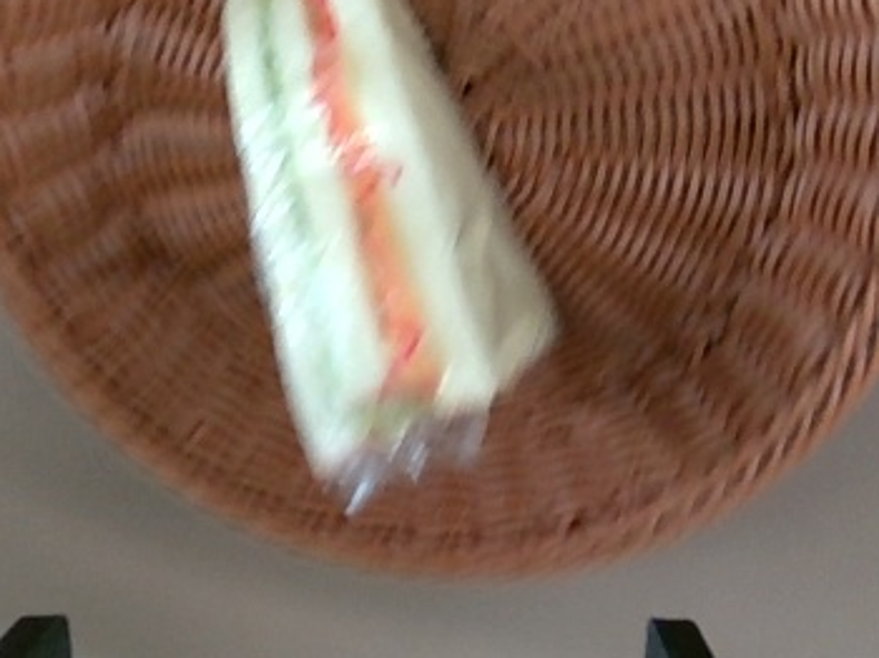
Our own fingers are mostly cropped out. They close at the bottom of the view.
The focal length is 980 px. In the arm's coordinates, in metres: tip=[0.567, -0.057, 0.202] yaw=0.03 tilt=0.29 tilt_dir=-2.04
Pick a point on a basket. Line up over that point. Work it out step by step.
Basket: pixel (762, 81)
Where the gripper would land: (428, 416)
Error right in the picture ~ 0.086 m
Error up in the picture ~ 0.059 m
Picture right, in the arm's axes = (cos(yaw), sin(yaw)) = (cos(0.03), sin(0.03)) = (1.000, 0.030)
Picture up, in the arm's axes = (-sin(yaw), cos(yaw)) = (-0.030, 1.000)
Move = error right * picture right + error up * picture up = 0.086 * (1.000, 0.030) + 0.059 * (-0.030, 1.000) = (0.084, 0.062) m
Target = tip + move = (0.567, -0.057) + (0.084, 0.062) = (0.651, 0.005) m
Distance to move = sqrt(0.084**2 + 0.062**2) = 0.104 m
Already lined up (within 0.02 m)? 0.104 >= 0.02, so no
